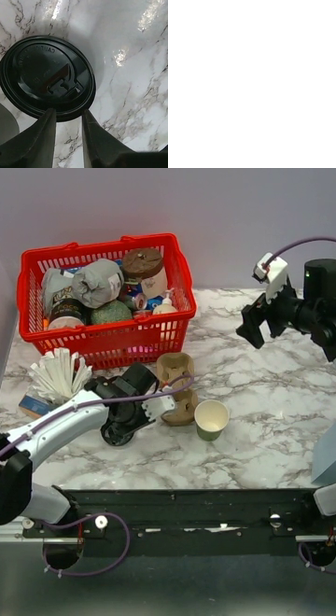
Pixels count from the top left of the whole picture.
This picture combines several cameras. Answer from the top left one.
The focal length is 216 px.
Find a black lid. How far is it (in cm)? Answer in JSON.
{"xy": [46, 77], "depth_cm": 21.0}
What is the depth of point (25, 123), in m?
0.264
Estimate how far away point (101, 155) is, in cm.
7.1
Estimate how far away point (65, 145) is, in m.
0.278
